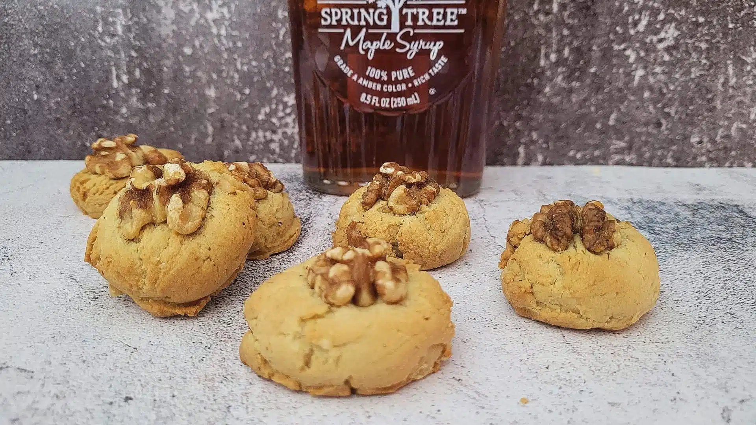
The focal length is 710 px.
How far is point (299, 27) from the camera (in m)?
0.272
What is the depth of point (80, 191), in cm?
27.2
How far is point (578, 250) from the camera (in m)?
0.198
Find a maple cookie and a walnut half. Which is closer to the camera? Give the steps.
Maple cookie: pixel (349, 323), depth ≈ 17.1 cm
Walnut half: pixel (564, 228), depth ≈ 20.0 cm
Depths: 17.1 < 20.0
Answer: maple cookie
